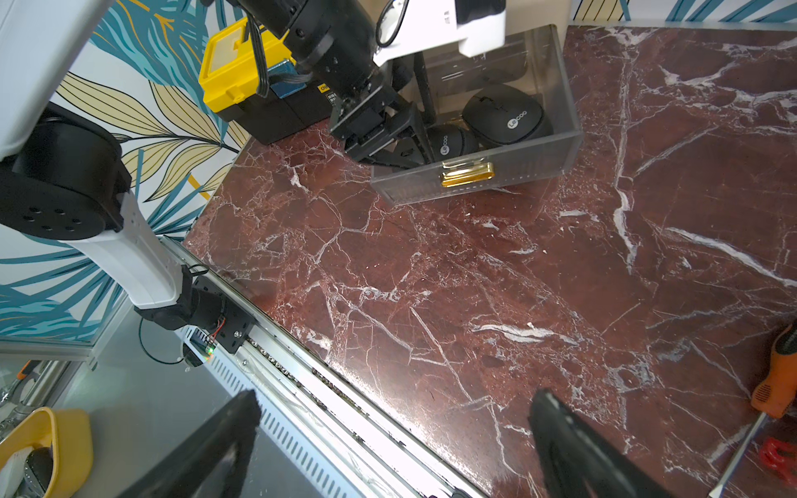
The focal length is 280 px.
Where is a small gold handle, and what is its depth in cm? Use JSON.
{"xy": [480, 172], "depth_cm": 26.2}
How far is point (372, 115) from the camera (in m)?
0.22
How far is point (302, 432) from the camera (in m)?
0.43
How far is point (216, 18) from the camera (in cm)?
66.1
